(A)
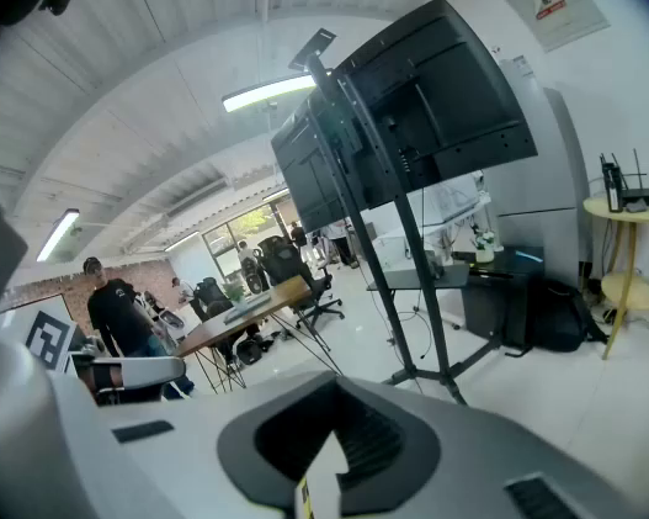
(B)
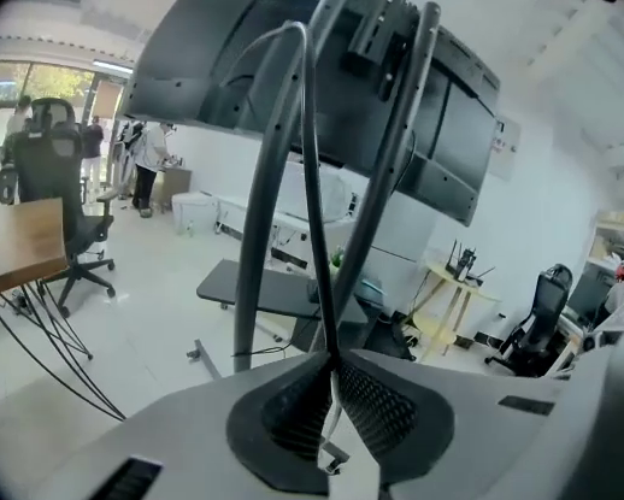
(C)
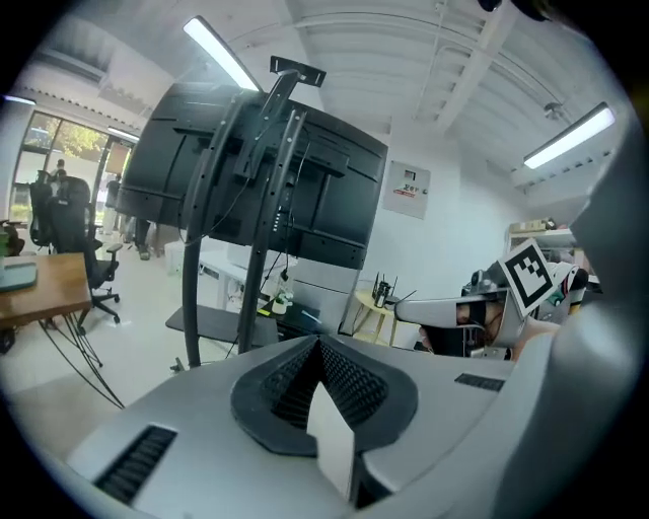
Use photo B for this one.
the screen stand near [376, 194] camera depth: 0.32 m
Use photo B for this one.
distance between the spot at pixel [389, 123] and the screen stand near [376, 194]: 0.14 m
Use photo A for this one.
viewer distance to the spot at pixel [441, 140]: 0.51 m
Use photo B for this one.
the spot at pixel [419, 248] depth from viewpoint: 1.12 m
